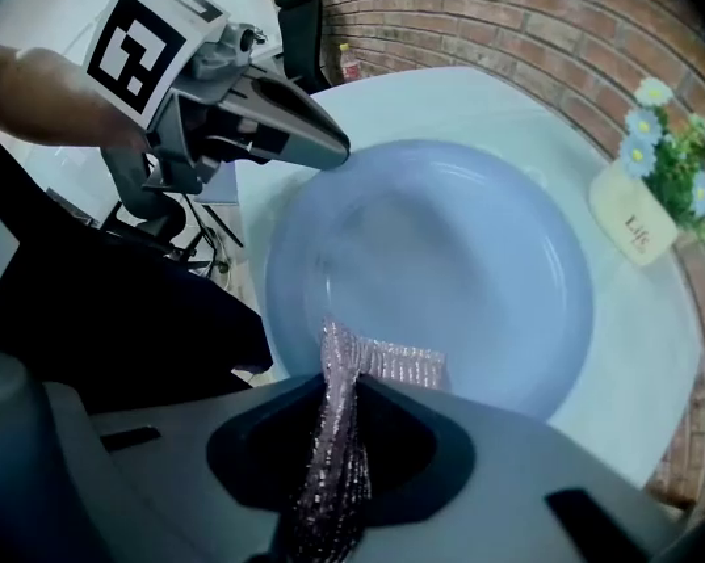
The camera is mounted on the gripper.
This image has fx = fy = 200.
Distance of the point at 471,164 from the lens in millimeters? 156 mm
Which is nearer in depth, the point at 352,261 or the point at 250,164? The point at 352,261
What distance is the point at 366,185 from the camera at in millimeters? 172 mm
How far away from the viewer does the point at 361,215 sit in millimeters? 171 mm
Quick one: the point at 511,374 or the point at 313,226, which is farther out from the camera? The point at 313,226
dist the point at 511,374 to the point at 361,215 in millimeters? 168 mm
